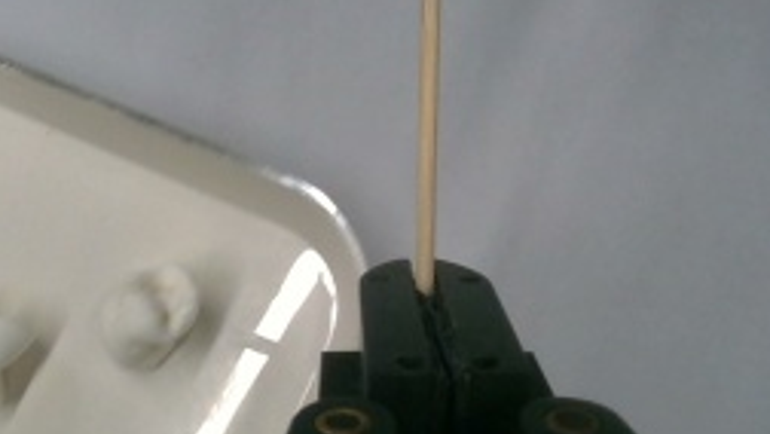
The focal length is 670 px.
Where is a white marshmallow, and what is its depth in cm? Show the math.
Pixel: (151, 307)
Edge pixels: (112, 352), (187, 276)
Size in pixels = sqrt((187 - 112)^2 + (352 - 276)^2) = 107 px
Actual size: about 2.4 cm
Depth = focal length * actual size / size in pixels = 670 * 2.4 / 107 = 15.0 cm
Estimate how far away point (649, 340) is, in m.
0.154
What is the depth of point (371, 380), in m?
0.079
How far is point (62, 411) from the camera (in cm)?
16.1
